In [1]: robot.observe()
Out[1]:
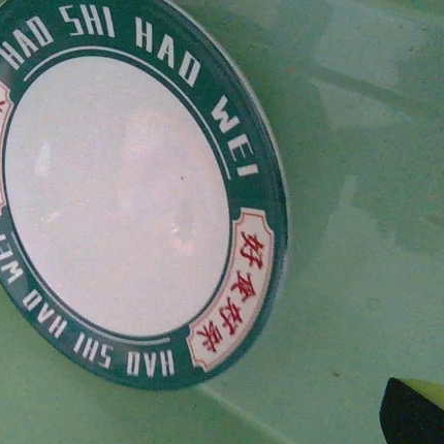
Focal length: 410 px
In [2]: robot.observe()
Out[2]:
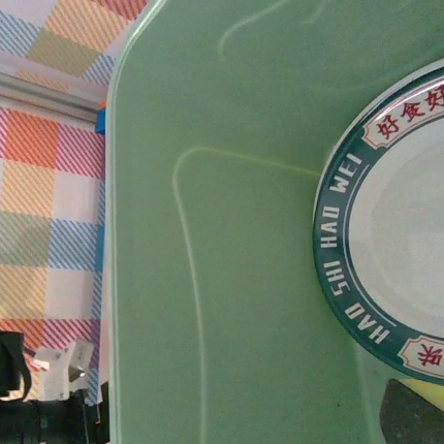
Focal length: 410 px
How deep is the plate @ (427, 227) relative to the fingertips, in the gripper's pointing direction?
about 6.4 in
